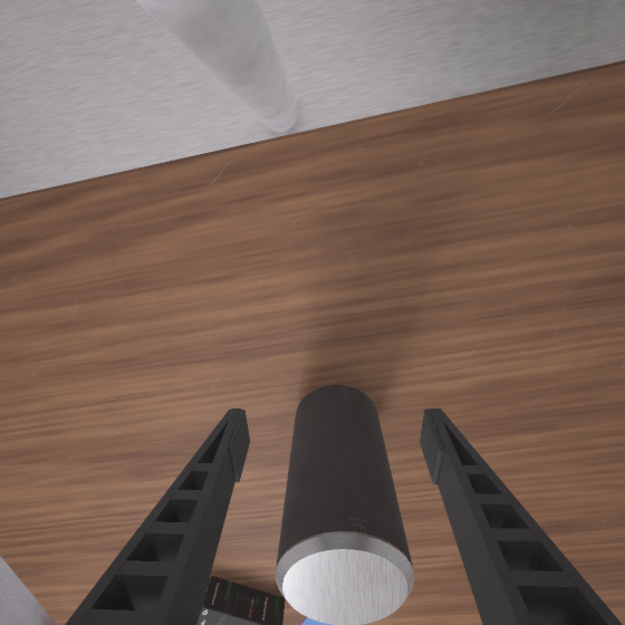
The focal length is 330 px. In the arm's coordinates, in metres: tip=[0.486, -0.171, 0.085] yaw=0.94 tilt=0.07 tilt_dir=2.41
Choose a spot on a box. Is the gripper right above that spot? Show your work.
Box: pixel (239, 605)
Spot straight below the gripper: (329, 315)
Error right in the image ≈ -0.098 m
Error up in the image ≈ -0.315 m
Image right, in the arm's axes = (cos(yaw), sin(yaw)) = (cos(0.94), sin(0.94)) = (0.590, 0.808)
Image up, in the arm's axes = (-sin(yaw), cos(yaw)) = (-0.808, 0.590)
Move = error right × image right + error up × image up = -0.098 × (0.590, 0.808) + (-0.315) × (-0.808, 0.590) = (0.197, -0.265) m
Target = tip + move = (0.486, -0.171) + (0.197, -0.265) = (0.683, -0.436) m
Length of the move = √(0.197² + (-0.265)²) = 0.330 m
Lined up (within 0.02 m)? 0.330 ≥ 0.02, so no
